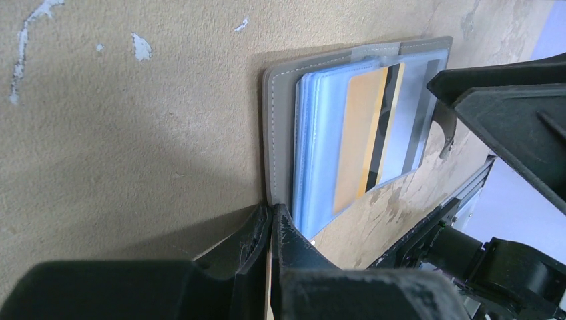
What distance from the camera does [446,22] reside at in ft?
0.710

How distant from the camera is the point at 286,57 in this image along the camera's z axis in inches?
4.87

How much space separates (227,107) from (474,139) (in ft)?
1.461

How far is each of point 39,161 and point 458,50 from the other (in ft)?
0.988

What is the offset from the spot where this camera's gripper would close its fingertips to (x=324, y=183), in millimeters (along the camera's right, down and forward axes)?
(28, -14, 8)

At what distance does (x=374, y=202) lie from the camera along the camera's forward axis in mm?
257

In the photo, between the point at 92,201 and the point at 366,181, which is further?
the point at 366,181

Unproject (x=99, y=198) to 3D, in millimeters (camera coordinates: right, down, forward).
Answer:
(-61, 12, 93)

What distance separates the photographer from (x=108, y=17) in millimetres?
77

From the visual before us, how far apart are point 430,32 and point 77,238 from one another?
237mm

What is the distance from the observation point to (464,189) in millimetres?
509

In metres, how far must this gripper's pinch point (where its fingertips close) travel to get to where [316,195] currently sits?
0.026

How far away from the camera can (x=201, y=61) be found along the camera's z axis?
0.099m

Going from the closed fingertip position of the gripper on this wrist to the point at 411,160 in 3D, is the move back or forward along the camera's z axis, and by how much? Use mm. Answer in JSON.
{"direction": "forward", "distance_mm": 81}

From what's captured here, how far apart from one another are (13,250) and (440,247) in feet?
1.456

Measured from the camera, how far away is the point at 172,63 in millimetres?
93

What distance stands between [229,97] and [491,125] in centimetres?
12.4

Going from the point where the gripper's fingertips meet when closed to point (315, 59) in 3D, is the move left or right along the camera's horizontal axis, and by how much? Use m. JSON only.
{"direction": "right", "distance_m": 0.021}

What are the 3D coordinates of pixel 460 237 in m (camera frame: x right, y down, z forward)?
(0.244, 0.104, 0.399)

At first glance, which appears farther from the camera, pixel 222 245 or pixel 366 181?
pixel 366 181

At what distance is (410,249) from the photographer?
0.373 meters

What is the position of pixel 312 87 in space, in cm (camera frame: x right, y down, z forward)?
(1.1, -3.2, 12.4)

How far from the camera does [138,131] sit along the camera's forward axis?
0.306 ft

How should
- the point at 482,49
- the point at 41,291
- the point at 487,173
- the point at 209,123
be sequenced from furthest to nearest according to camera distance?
the point at 487,173 > the point at 482,49 > the point at 209,123 > the point at 41,291

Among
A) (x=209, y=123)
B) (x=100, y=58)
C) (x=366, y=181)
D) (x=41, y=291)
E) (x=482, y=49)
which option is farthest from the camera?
(x=482, y=49)

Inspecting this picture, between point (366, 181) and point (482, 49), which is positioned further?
point (482, 49)

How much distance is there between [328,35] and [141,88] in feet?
0.290
